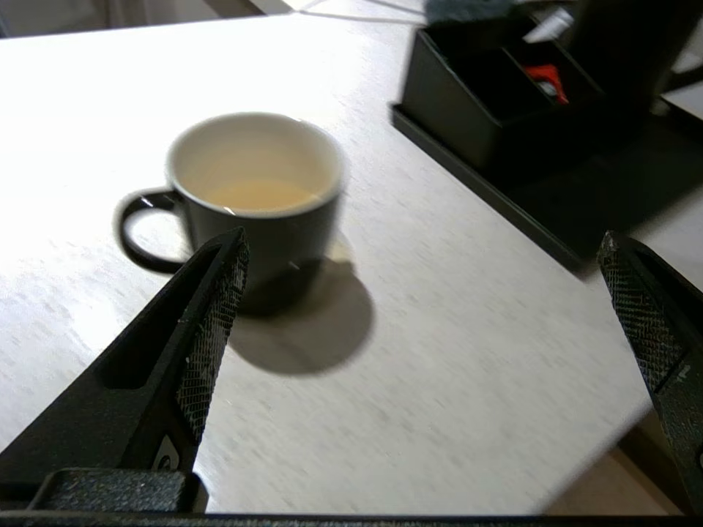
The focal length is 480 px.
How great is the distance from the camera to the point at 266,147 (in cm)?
28.8

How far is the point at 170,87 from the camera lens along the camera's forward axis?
469 mm

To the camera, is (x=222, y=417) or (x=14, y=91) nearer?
(x=222, y=417)

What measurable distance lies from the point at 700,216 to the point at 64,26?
5.437ft

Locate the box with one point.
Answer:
[496,96]

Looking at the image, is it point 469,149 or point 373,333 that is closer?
point 373,333

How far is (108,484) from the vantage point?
64 mm

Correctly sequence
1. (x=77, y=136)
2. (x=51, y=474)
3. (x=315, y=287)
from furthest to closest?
(x=77, y=136)
(x=315, y=287)
(x=51, y=474)

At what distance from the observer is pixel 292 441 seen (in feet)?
0.81

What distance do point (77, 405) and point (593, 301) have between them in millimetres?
341

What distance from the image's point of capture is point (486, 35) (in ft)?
1.43

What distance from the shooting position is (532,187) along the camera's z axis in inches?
16.33

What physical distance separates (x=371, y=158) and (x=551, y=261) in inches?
7.12

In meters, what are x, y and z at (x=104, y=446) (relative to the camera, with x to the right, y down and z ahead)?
(-0.035, 0.026, 0.070)

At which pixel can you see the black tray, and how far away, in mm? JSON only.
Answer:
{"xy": [619, 173], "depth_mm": 448}

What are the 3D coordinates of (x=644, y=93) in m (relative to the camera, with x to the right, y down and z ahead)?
(0.305, -0.178, 0.470)

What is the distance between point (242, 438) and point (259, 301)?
0.08 meters

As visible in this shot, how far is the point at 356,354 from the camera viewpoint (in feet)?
0.94

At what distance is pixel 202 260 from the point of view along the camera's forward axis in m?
0.11
